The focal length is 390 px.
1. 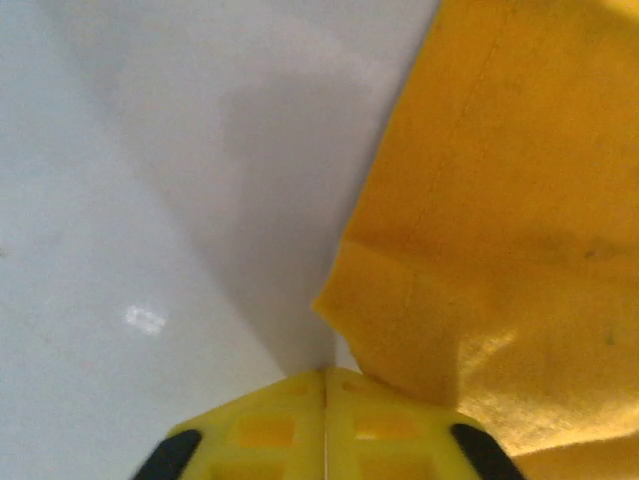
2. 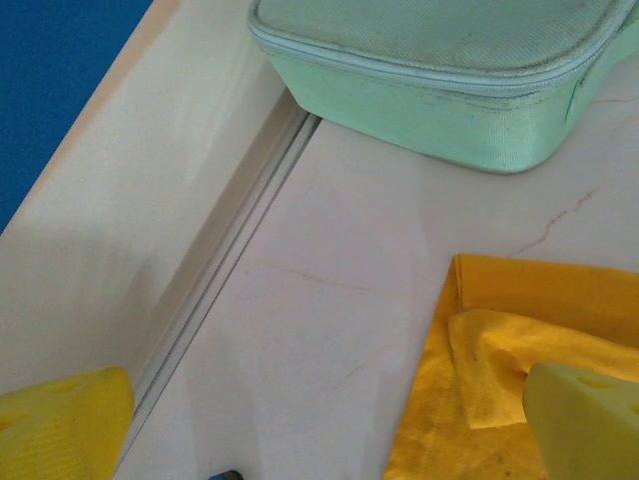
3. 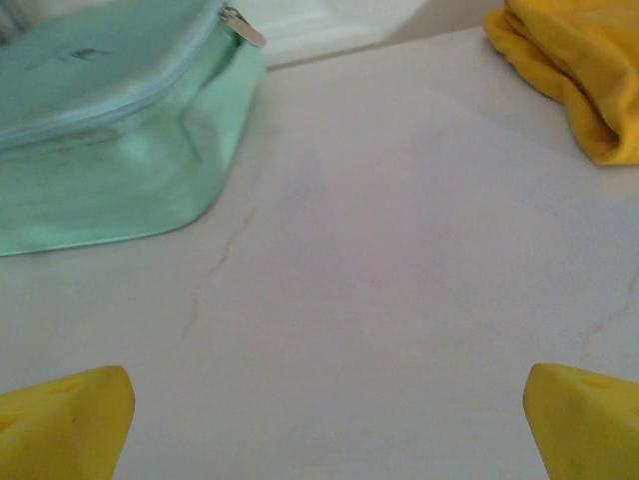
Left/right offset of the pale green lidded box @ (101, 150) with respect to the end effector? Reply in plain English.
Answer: Just about 12.3 cm to the left.
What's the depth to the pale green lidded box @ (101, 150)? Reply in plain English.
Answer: It's 21.4 cm away.
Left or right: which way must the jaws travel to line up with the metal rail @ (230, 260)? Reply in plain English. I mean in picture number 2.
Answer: Pretty sure it's left.
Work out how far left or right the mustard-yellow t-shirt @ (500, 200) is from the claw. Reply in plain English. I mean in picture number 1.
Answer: About 3.5 cm to the right, I think.
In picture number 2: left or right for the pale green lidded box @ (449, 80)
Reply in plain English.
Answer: Should be right.
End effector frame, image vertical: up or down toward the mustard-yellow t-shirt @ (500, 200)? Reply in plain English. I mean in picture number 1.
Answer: Direction: up.
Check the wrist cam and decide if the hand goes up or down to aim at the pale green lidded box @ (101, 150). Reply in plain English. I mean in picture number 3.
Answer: Up, toward the pale green lidded box @ (101, 150).
